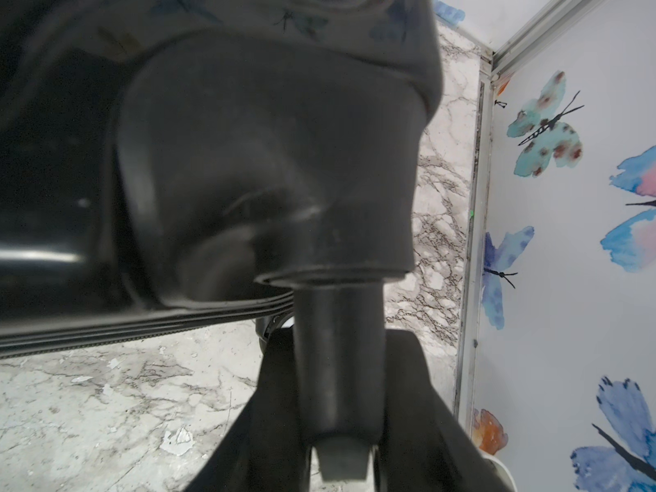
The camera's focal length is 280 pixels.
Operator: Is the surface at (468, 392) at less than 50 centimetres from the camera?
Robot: yes
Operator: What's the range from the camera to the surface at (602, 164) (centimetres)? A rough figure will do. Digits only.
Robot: 31
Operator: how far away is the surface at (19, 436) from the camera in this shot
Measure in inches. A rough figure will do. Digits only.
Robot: 8
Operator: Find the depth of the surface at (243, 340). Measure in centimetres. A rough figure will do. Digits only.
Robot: 27
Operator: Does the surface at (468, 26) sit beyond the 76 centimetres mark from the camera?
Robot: no
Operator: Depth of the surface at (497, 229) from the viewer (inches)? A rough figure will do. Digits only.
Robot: 16
